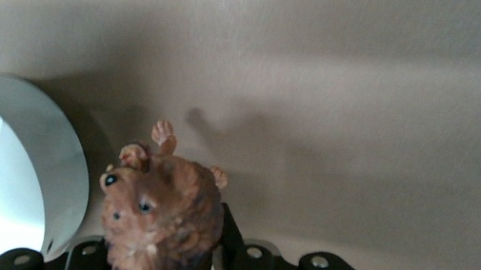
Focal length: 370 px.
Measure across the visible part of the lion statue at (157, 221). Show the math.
Physical size ≈ 3.8 cm
Edge pixels: (102, 221), (223, 221)
Size in pixels = 223 - 102 = 121 px
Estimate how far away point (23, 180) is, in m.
0.179
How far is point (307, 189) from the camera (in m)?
0.172
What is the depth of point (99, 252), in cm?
11.6
